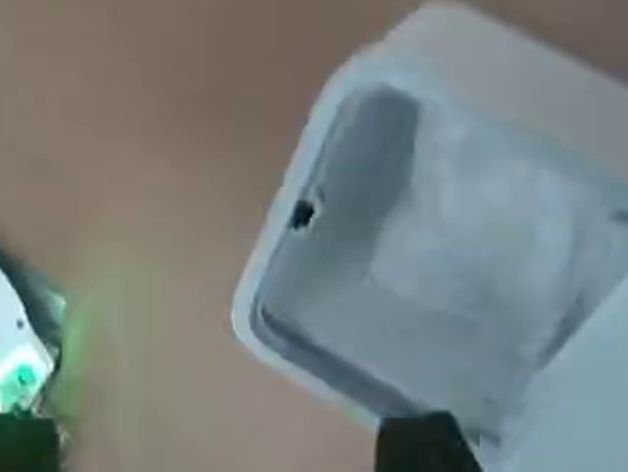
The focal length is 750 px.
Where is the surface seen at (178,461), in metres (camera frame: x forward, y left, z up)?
(0.594, 0.108, -0.178)

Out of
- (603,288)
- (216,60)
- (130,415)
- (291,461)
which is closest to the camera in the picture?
(603,288)

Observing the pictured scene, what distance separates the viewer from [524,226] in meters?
0.36

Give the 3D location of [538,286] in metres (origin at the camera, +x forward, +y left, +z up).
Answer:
(0.369, -0.108, -0.024)

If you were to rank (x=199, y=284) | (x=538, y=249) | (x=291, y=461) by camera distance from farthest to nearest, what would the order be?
1. (x=291, y=461)
2. (x=199, y=284)
3. (x=538, y=249)

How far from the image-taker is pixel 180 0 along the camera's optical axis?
391 mm

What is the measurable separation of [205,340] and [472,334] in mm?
202

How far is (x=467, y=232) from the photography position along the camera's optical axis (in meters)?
0.38

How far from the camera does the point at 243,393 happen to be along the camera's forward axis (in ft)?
1.72

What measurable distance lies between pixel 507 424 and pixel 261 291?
11.9 cm

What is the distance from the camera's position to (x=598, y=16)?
0.32 metres

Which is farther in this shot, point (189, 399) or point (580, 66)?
point (189, 399)

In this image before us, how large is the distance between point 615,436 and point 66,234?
39.5 cm

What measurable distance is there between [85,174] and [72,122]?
3.6 centimetres

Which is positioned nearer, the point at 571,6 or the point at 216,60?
the point at 571,6

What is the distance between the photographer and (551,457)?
0.26 meters

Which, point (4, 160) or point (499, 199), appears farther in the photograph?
point (4, 160)

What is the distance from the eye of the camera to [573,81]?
11.64 inches

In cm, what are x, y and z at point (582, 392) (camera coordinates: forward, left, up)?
(26.4, -9.2, -5.3)

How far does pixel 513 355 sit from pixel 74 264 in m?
0.31

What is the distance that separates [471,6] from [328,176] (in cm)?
11.6

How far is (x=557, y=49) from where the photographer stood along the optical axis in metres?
0.33

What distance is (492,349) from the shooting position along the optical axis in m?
0.38
